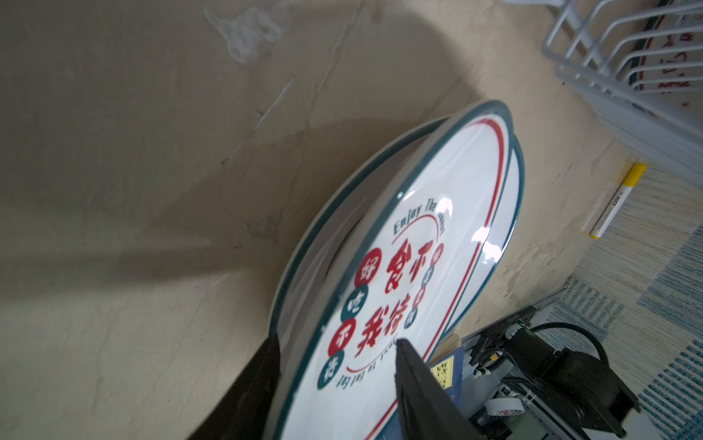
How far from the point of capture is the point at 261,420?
0.061 meters

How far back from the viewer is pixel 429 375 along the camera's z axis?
0.252ft

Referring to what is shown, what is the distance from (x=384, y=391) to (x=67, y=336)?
0.585 ft

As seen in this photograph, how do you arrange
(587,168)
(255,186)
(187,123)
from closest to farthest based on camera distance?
(187,123), (255,186), (587,168)

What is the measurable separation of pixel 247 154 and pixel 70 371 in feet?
0.351

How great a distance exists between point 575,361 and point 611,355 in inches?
13.93

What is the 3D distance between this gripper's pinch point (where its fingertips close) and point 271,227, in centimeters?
5.7

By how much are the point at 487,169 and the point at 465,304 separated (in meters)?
0.134

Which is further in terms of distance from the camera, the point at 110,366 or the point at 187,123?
the point at 110,366

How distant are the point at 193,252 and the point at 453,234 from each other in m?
0.146

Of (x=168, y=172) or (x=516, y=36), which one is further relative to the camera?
(x=516, y=36)

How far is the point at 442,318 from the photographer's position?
209mm

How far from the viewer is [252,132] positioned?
93 millimetres

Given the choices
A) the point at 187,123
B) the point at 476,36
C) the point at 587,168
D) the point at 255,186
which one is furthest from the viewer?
the point at 587,168

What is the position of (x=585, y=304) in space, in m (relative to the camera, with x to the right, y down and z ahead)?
(0.597, 0.206, 0.590)

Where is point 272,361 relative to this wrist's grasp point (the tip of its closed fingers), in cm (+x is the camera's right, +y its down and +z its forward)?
(-1.8, -1.0, -2.2)

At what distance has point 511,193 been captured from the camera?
0.173m

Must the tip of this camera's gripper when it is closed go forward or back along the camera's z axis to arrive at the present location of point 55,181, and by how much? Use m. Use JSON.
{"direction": "back", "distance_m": 0.023}

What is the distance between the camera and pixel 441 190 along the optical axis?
0.119 metres

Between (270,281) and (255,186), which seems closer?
(255,186)

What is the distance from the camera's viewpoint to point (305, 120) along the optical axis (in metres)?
0.101

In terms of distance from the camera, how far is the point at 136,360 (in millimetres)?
109

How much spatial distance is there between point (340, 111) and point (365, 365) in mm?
124

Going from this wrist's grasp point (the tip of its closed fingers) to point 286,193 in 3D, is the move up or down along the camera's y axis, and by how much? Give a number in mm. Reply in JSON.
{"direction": "up", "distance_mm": 59}

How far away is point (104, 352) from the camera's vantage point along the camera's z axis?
0.330 ft

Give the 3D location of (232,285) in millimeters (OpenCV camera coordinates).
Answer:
(-50, 32, 117)

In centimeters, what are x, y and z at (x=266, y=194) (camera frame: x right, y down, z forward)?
(-3.1, -0.7, 10.6)
